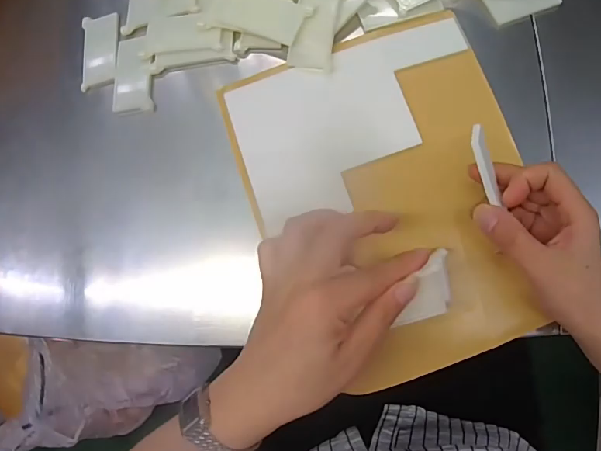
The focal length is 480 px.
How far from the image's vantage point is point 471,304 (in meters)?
0.35

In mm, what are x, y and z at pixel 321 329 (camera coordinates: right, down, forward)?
(12, 61, 276)

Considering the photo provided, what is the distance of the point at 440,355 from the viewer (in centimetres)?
35.4

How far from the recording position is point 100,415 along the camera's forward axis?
896mm

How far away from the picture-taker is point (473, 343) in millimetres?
349

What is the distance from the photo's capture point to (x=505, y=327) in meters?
0.34

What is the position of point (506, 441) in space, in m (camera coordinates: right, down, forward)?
(0.208, 0.223, 0.424)

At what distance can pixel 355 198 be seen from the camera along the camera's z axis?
14.58 inches

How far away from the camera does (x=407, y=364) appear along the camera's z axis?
1.182ft

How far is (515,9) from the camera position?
365 mm

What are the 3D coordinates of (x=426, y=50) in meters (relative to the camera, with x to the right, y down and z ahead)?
(0.102, -0.145, 0.368)

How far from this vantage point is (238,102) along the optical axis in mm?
384
